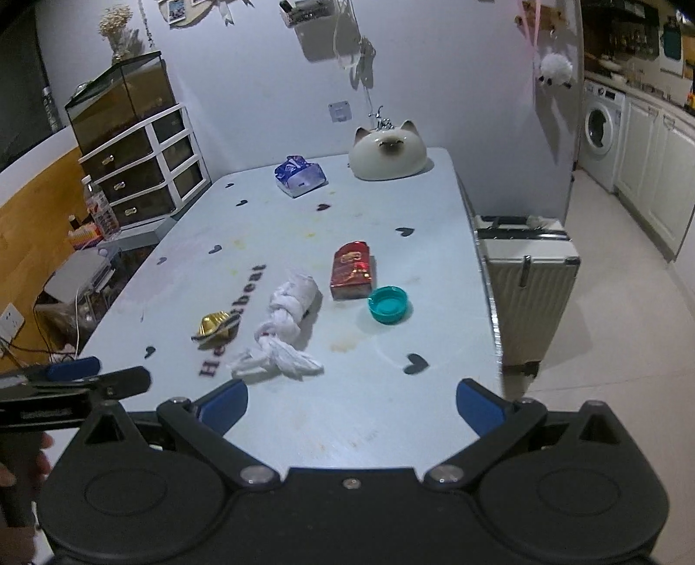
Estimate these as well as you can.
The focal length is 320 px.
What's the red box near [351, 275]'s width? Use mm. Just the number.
53

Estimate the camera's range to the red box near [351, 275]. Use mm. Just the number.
429

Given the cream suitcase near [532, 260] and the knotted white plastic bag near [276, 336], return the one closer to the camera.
knotted white plastic bag

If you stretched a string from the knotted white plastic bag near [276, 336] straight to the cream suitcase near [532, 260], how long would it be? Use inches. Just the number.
26.4

